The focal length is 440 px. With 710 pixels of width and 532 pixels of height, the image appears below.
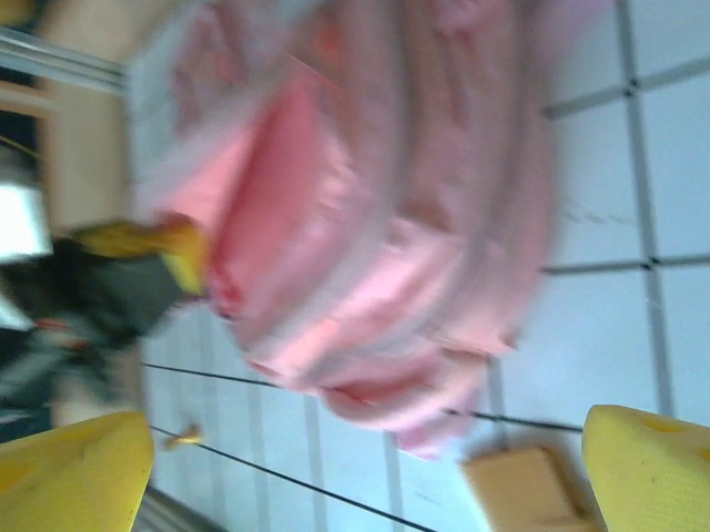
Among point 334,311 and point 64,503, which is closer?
point 64,503

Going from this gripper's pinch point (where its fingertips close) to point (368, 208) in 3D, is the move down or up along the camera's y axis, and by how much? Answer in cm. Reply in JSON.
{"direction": "up", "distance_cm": 6.7}

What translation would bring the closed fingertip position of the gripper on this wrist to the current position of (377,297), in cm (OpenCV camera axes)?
(1.1, -1.9, 16.0)

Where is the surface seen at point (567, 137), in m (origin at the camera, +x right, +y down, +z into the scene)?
(0.131, -0.082, 0.268)

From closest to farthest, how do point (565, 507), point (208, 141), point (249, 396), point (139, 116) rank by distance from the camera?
1. point (208, 141)
2. point (565, 507)
3. point (249, 396)
4. point (139, 116)

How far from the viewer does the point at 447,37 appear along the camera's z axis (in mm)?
244

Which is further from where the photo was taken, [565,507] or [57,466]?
[565,507]

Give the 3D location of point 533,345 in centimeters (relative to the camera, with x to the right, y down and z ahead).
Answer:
(11.7, 4.9, 28.7)

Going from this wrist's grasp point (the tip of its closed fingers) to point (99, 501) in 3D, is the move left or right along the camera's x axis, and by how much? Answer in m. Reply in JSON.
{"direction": "left", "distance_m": 0.047}

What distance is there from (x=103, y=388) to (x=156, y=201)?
0.102 m

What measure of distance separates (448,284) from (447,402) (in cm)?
8.6

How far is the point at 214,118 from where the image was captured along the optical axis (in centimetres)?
21.6

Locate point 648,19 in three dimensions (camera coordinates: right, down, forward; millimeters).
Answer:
(161, -138, 238)

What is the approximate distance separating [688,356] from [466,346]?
116mm

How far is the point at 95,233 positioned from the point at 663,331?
319 mm

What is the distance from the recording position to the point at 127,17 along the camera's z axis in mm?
619

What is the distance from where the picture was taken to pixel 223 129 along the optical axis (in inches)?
8.49

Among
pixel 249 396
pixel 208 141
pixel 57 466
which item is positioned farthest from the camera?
pixel 249 396

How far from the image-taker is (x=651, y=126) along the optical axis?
0.239m

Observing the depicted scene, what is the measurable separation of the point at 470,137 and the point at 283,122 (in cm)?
10.2

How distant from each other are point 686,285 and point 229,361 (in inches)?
18.21

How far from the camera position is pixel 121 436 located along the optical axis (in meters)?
0.084

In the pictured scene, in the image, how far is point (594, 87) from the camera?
25.7cm

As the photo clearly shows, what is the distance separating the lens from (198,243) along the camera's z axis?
0.845 feet

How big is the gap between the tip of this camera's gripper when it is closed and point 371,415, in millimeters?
223

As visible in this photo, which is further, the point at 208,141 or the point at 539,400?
the point at 539,400

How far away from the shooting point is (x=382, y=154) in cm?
22.2
